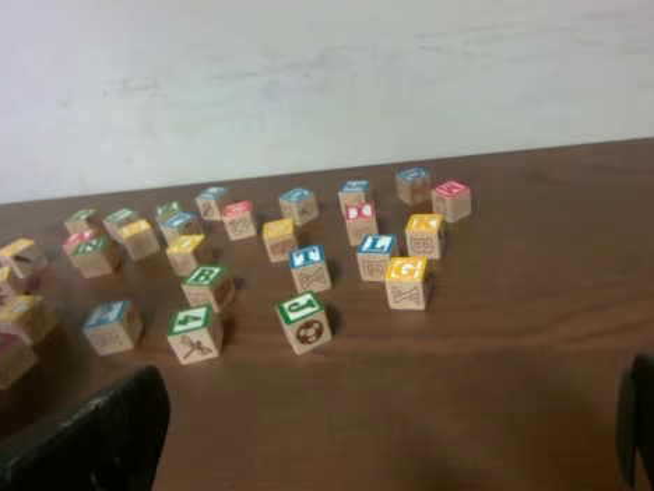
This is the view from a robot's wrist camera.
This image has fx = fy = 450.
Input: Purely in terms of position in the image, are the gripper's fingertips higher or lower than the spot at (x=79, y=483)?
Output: Higher.
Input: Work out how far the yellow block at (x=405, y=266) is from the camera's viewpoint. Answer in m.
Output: Approx. 0.357 m.
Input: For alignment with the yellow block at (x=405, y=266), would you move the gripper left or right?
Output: Right.
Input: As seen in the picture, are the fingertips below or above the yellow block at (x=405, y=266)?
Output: Below.
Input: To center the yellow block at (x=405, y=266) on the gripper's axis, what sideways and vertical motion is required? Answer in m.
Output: 0.013 m right, 0.098 m down.
